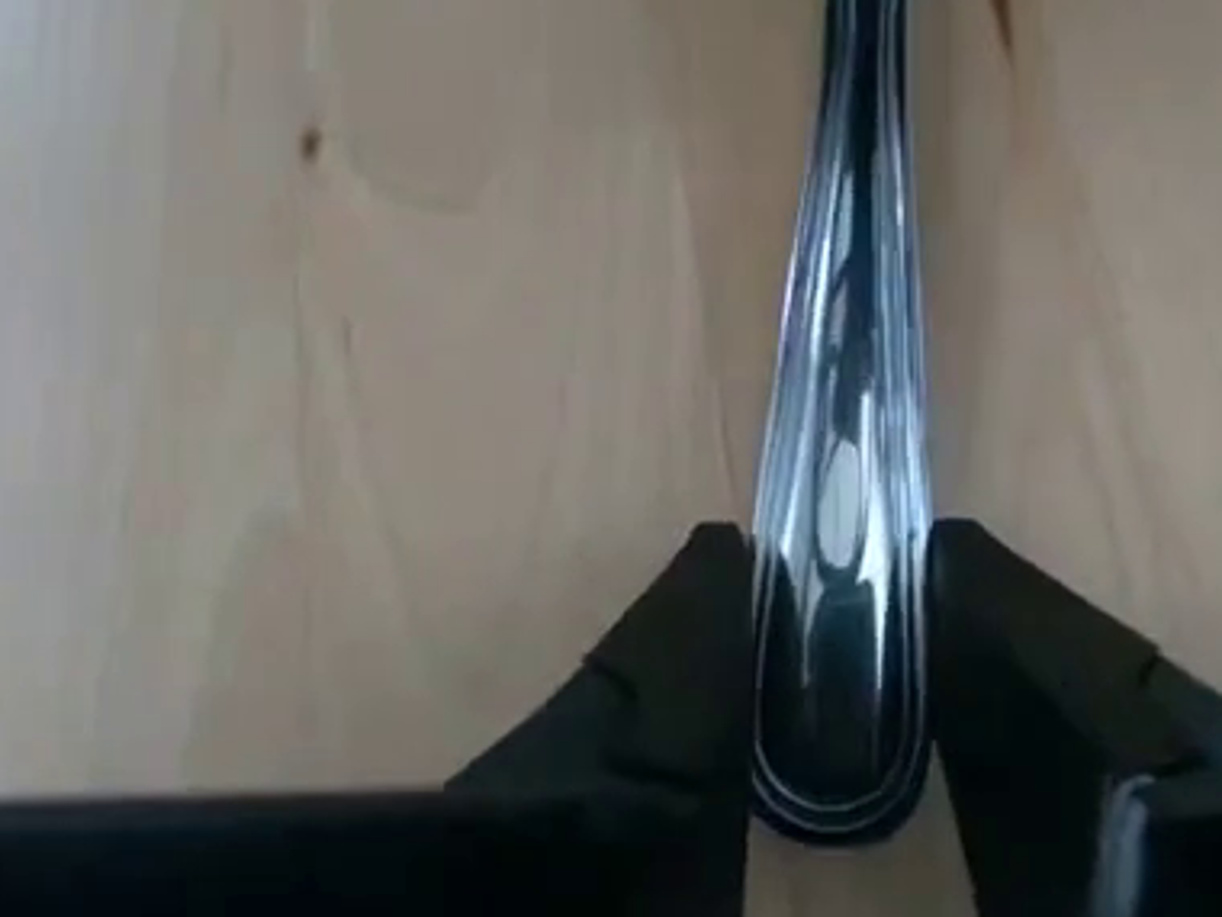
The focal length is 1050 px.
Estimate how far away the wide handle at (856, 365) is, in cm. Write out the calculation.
True size: about 1.3 cm
Opposite edges: (779, 365), (921, 365)
Apparent size = 921 - 779 = 142 px
Distance from the camera = focal length * true size / apparent size = 1050 * 1.3 / 142 = 9.6 cm
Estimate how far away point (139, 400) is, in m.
0.104
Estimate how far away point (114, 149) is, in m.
0.111
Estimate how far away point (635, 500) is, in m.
0.095
